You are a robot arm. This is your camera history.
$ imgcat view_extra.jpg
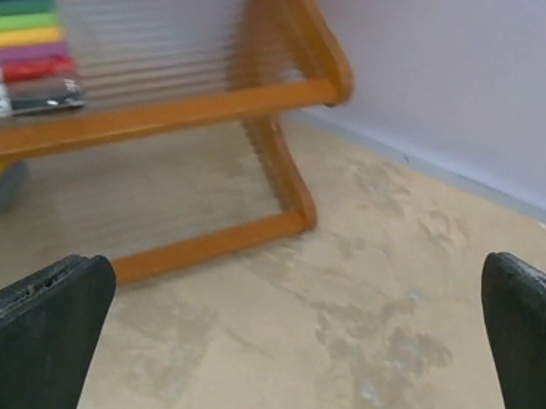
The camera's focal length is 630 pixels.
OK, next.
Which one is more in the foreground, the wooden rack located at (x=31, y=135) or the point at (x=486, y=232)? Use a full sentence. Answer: For the wooden rack located at (x=31, y=135) versus the point at (x=486, y=232), closer to the camera is the wooden rack located at (x=31, y=135).
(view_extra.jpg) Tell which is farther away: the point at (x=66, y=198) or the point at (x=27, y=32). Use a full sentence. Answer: Of the point at (x=66, y=198) and the point at (x=27, y=32), the one with the larger depth is the point at (x=66, y=198).
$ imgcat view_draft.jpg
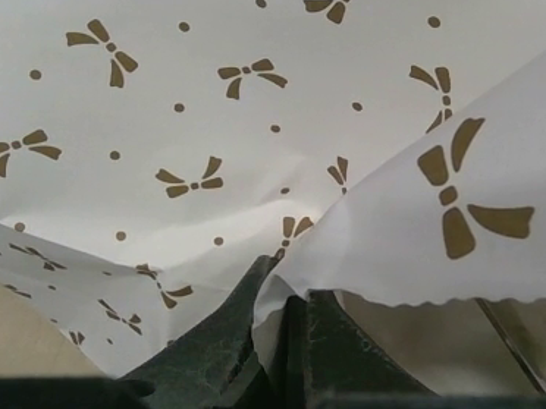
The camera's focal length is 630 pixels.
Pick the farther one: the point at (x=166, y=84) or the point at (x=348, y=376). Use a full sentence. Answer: For the point at (x=166, y=84) versus the point at (x=348, y=376), the deeper object is the point at (x=166, y=84).
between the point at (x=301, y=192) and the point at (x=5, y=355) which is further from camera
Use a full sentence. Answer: Out of the point at (x=301, y=192) and the point at (x=5, y=355), the one further from the camera is the point at (x=5, y=355).
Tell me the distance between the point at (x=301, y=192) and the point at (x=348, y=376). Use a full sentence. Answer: The straight-line distance between the point at (x=301, y=192) and the point at (x=348, y=376) is 90 mm.
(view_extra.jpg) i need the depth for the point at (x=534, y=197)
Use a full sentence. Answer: The point at (x=534, y=197) is at a depth of 671 mm.
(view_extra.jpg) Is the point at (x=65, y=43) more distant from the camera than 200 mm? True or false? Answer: true
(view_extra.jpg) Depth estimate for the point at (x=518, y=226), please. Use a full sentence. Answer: The camera sees the point at (x=518, y=226) at a depth of 653 mm.
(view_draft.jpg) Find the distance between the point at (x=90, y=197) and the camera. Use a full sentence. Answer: The image puts the point at (x=90, y=197) at a depth of 178 mm.
